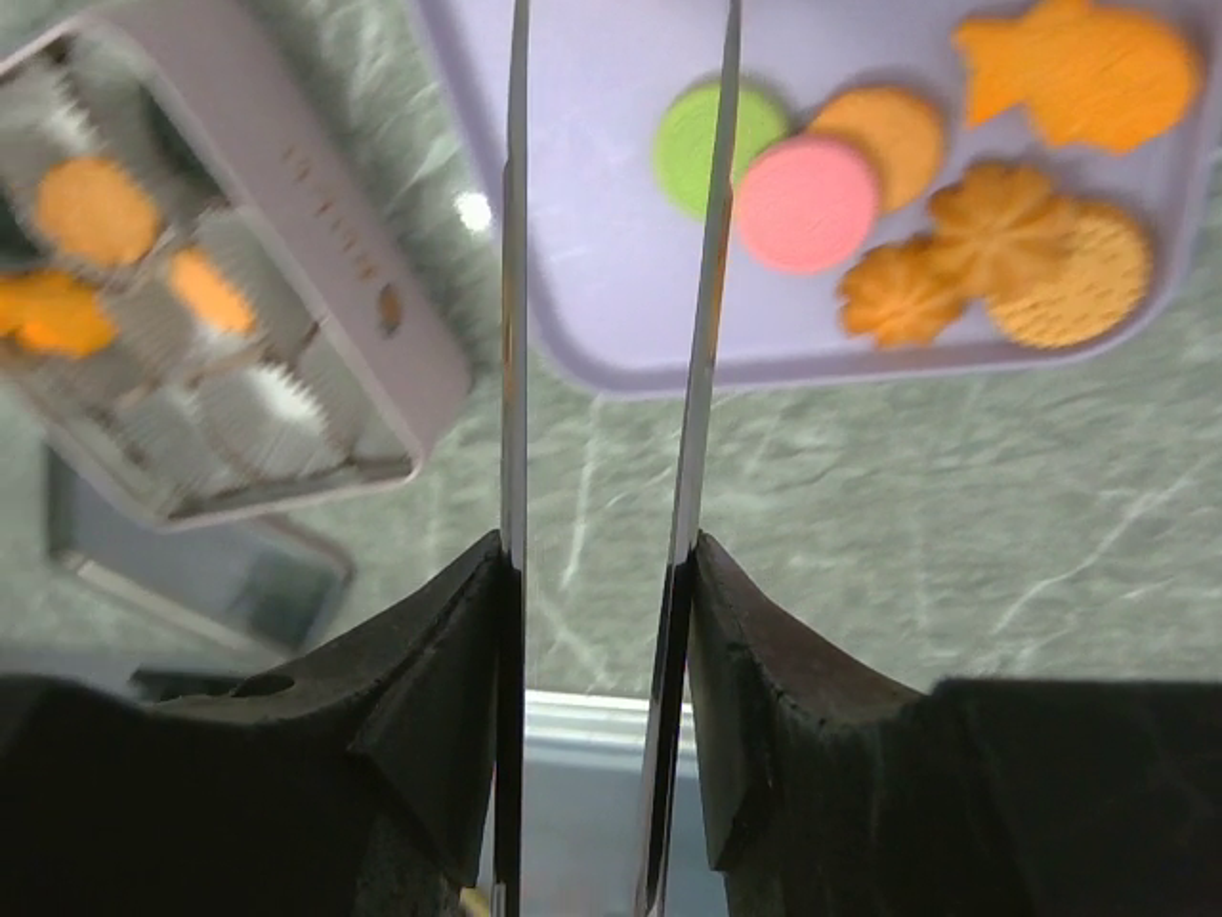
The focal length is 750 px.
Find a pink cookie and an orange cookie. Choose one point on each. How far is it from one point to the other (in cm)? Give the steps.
Pink cookie: pixel (808, 195), depth ≈ 23.4 cm
Orange cookie: pixel (1104, 276), depth ≈ 23.4 cm
Offset across the image ≈ 9.7 cm
Depth offset = 23.4 - 23.4 = 0.0 cm
Straight-line distance = √(offset across the image² + depth offset²) = √(9.7² + 0.0²) = 9.7 cm
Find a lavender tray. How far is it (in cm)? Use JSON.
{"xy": [613, 249], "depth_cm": 27.8}
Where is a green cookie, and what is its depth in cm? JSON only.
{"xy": [684, 138], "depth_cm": 23.8}
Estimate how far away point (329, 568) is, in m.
0.46
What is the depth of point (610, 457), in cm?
35.2
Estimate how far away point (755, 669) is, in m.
0.08
